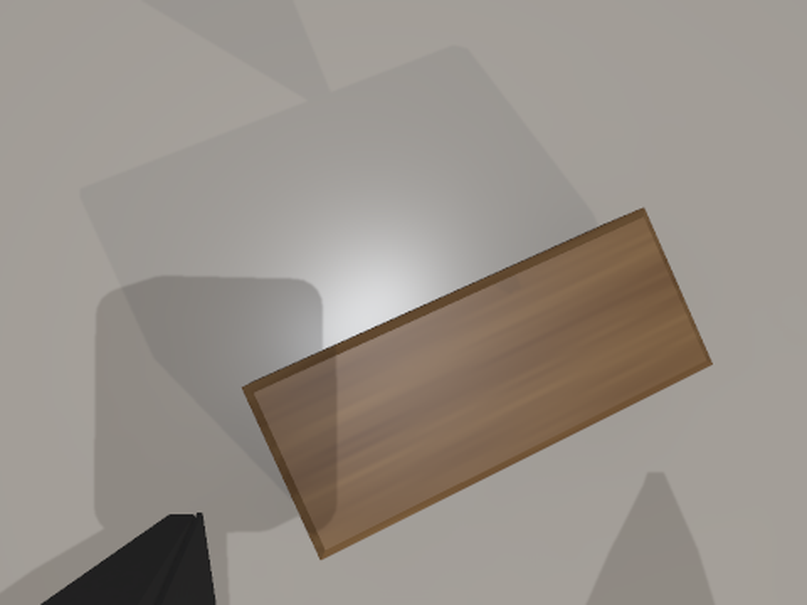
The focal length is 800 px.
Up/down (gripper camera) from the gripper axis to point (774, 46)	up
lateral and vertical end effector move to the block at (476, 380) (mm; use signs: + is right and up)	-6, 9
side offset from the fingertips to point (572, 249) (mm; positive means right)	10
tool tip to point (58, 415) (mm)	84
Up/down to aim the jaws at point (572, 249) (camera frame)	up
